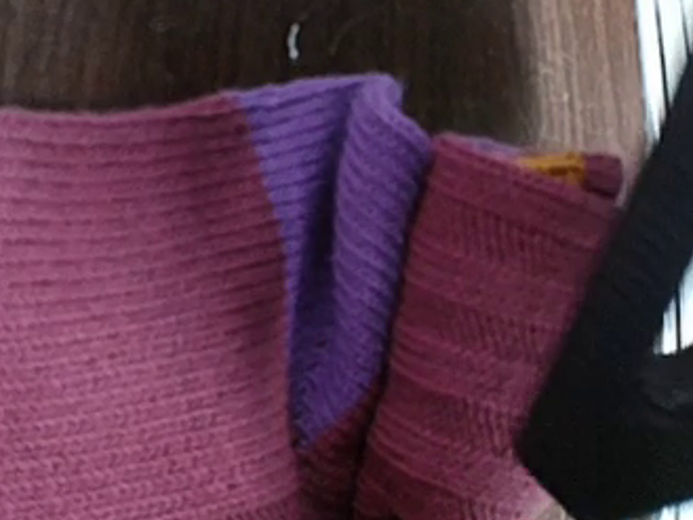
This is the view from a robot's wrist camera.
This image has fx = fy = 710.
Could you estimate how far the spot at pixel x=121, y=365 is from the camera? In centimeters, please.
7.4cm
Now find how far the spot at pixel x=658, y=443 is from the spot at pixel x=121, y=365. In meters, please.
0.056m
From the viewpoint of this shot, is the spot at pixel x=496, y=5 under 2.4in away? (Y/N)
N
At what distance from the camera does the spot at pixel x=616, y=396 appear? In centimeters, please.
6.7cm
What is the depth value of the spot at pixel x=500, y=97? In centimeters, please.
13.7cm
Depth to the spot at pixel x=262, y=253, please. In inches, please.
3.4in
